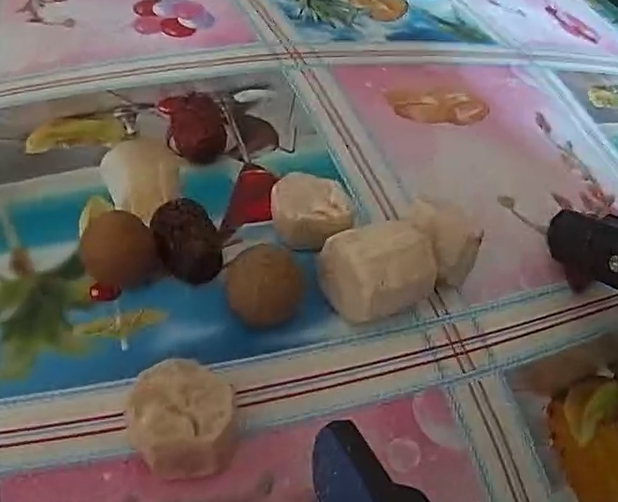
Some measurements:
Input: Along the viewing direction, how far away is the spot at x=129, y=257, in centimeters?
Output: 14.8 cm
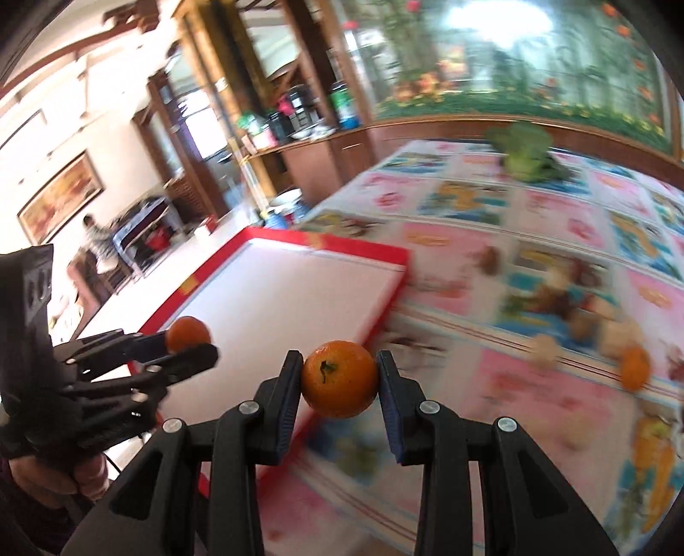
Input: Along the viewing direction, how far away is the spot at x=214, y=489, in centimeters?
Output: 4.3 cm
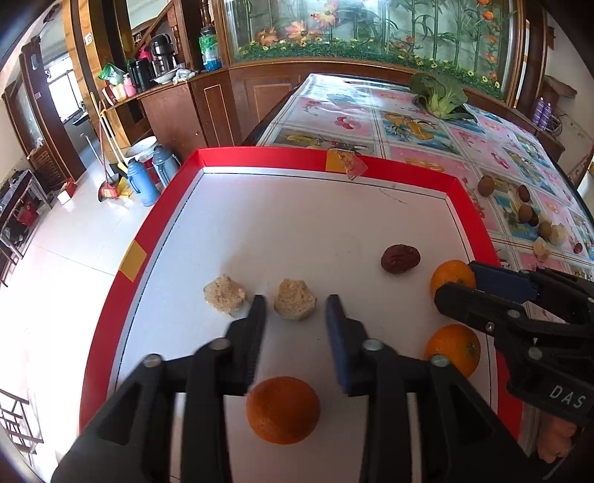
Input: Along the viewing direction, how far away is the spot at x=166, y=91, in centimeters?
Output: 94.8 cm
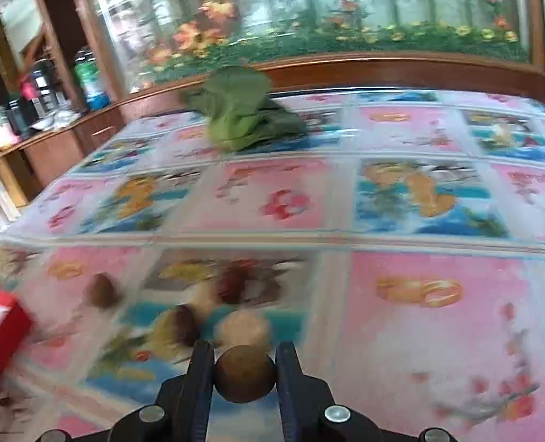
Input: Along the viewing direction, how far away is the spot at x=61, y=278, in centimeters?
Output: 25.0 cm
